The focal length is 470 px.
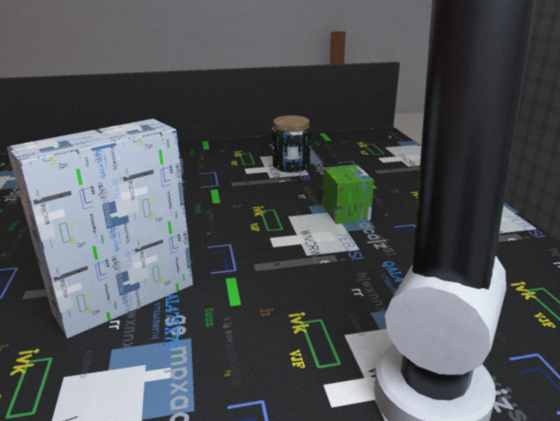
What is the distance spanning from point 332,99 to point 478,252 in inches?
38.24

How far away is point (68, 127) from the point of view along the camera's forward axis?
1.171 metres

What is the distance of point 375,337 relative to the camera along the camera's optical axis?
1.817 ft

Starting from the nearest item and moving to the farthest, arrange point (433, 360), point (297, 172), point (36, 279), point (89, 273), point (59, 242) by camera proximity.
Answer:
1. point (433, 360)
2. point (59, 242)
3. point (89, 273)
4. point (36, 279)
5. point (297, 172)

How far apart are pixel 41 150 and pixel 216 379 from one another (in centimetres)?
29.8

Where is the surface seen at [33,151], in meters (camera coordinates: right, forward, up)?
(-0.252, 0.484, 0.060)

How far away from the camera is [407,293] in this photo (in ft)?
1.253

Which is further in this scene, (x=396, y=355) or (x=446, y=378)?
(x=396, y=355)

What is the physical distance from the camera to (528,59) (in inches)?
39.50

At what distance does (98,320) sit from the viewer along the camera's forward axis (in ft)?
1.885

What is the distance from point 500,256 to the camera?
2.322ft

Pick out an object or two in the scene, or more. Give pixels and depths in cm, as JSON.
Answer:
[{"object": "jar", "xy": [291, 144], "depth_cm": 98.0}, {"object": "box", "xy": [105, 219], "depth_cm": 53.4}]

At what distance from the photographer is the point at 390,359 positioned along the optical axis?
0.474 m

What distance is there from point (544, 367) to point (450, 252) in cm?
25.2

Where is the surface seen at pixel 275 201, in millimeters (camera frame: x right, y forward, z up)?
(-8, 886, 17)

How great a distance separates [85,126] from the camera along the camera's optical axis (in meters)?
1.178

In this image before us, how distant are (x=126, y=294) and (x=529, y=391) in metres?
0.464

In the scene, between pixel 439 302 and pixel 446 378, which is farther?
pixel 446 378
